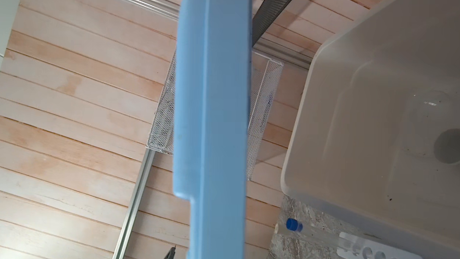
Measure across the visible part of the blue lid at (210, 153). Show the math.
Actual span ≈ 1.9 cm
Opposite edges: (173, 152), (246, 155)
Span in pixels = sqrt((246 - 173)^2 + (155 - 152)^2) = 73 px
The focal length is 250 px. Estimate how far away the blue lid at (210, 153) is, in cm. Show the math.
Distance = focal length * actual span / span in pixels = 250 * 1.9 / 73 = 6.5 cm
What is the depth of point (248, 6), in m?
0.06
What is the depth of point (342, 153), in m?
0.40
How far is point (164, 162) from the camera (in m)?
0.78
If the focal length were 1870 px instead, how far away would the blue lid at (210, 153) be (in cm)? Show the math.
Distance = focal length * actual span / span in pixels = 1870 * 1.9 / 73 = 48.7 cm
